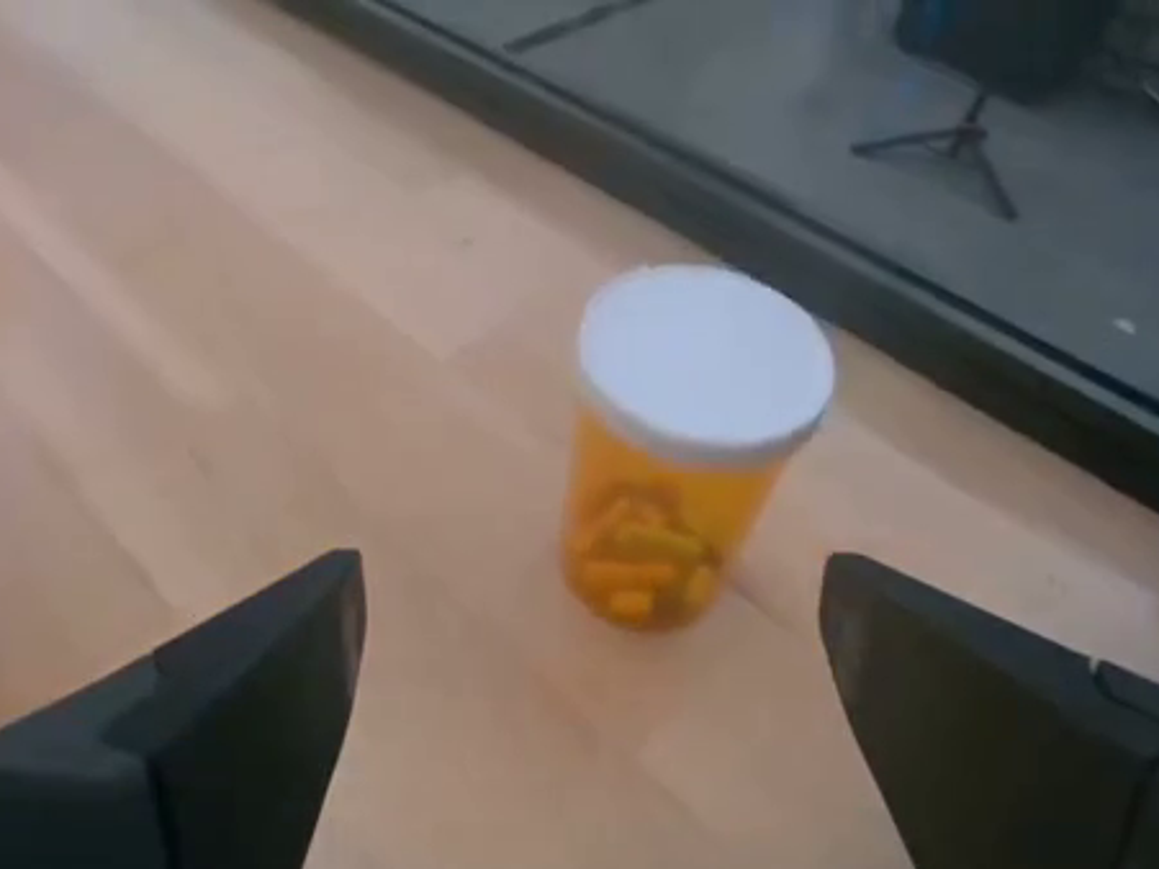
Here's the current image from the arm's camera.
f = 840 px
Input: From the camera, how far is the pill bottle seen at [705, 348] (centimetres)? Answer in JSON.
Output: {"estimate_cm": 14.2}
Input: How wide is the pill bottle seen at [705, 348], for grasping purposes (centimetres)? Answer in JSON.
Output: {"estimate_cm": 3.9}
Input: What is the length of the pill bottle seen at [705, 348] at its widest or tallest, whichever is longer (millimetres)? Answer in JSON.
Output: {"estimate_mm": 75}
